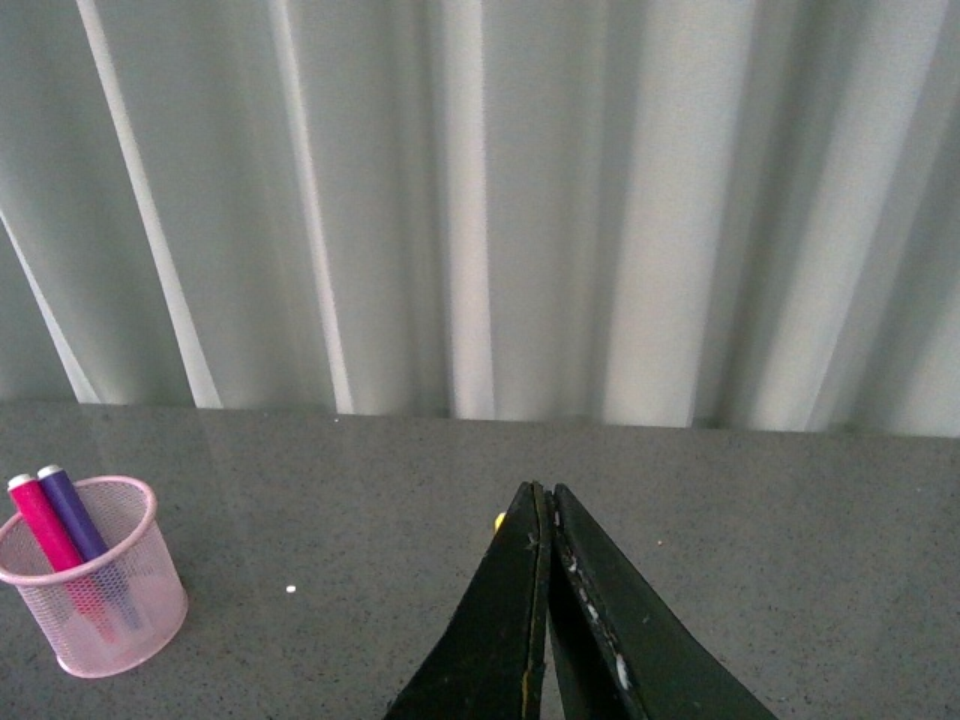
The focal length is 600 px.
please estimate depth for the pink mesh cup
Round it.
36 cm
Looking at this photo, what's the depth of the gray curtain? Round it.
54 cm
